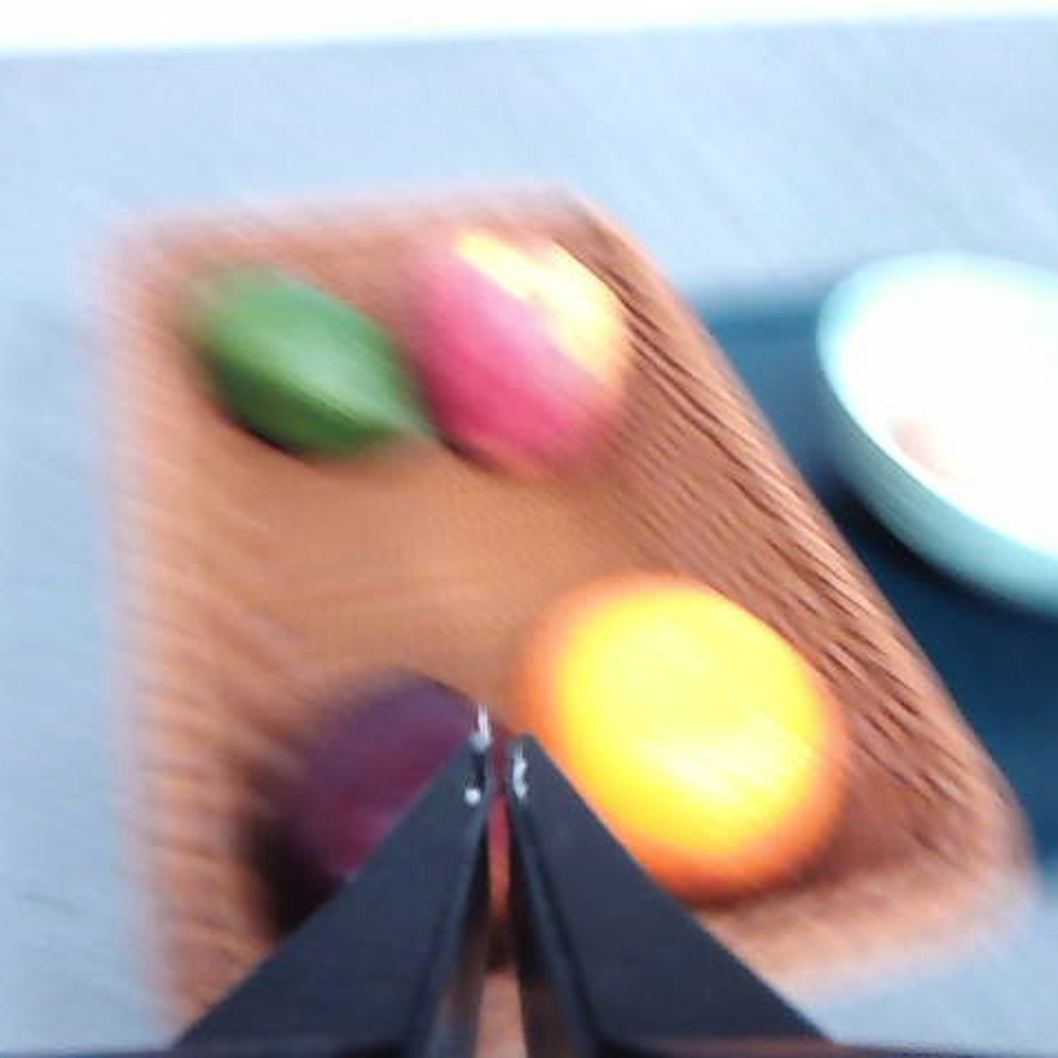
Compute the real length of the green fruit.
102 mm
Ignore everything else; how wide is the green fruit?
56 mm
distance camera the green fruit
342 mm
